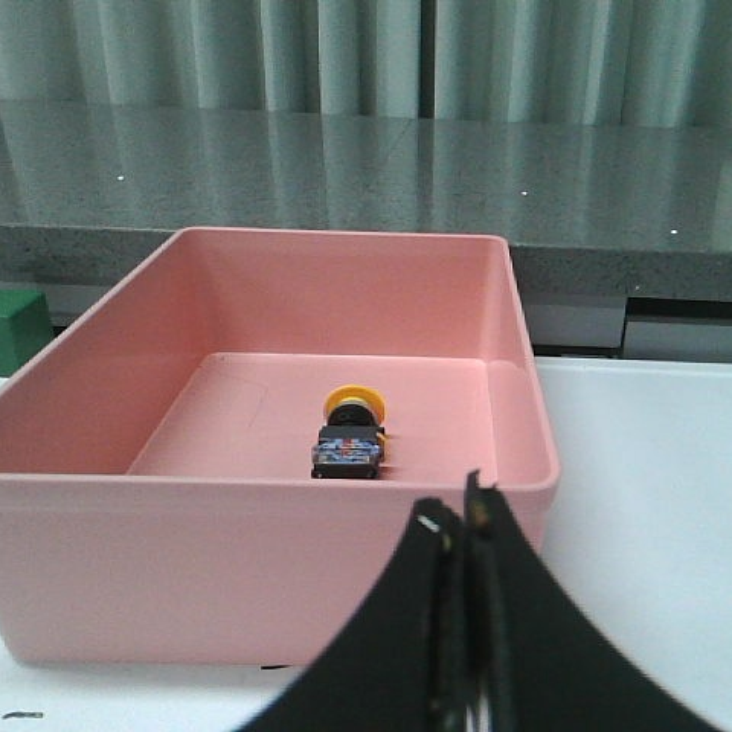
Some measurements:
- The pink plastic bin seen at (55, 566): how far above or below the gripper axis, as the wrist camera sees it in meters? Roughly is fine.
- 0.11 m down
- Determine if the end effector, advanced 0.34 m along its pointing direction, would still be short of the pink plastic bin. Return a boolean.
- False
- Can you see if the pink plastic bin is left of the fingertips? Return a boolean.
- True
